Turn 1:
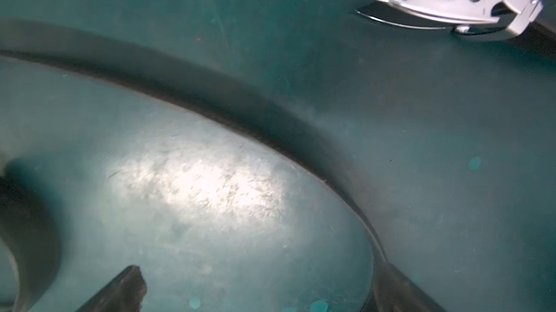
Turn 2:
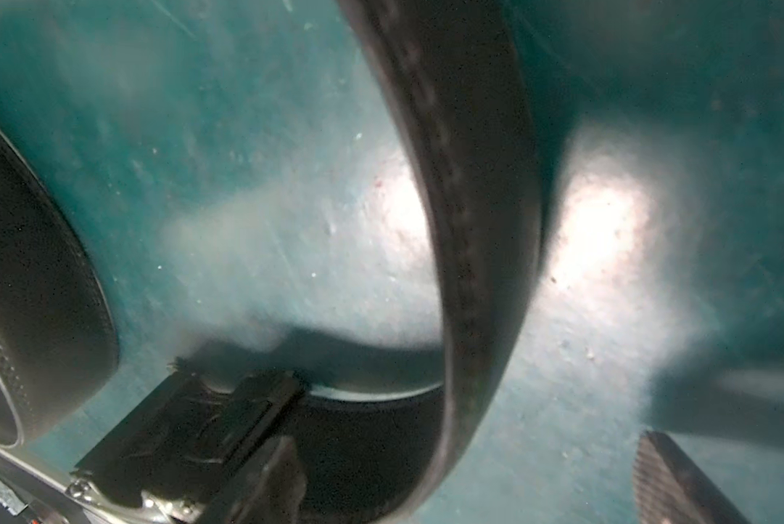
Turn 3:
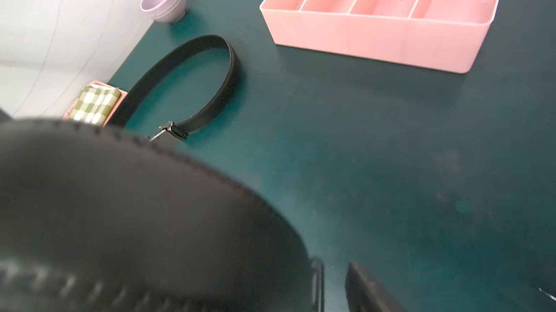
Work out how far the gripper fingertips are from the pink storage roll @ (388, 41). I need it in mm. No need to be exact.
335

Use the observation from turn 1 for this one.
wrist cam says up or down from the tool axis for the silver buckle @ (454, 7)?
up

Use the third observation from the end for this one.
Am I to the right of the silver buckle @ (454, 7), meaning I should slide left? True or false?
false

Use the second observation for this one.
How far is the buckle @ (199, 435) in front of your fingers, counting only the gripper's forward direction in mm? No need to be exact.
40

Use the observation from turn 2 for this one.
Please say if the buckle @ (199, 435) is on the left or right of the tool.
left

